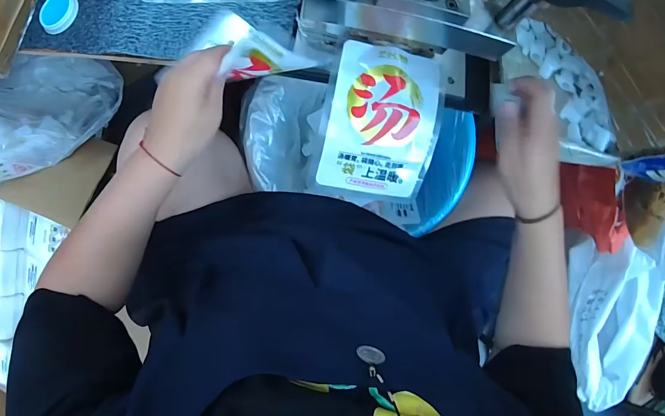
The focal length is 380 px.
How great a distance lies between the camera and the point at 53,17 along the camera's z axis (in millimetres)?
351

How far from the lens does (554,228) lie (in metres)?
0.336

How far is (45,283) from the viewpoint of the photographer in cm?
32.1

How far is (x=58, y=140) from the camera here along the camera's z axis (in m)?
0.587

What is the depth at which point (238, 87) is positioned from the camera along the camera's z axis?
2.118 feet

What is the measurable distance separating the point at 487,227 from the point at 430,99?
0.358 metres

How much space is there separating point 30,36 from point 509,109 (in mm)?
612

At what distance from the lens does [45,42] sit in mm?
365

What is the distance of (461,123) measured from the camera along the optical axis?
594 millimetres

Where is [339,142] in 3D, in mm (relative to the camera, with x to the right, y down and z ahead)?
(7, -67, 377)

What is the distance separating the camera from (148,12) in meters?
0.387

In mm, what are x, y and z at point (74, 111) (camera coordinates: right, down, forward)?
(-542, -188, 633)

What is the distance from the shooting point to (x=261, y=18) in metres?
0.400

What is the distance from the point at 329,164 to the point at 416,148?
0.314ft

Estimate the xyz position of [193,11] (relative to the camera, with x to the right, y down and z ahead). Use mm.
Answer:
(-170, -242, 394)
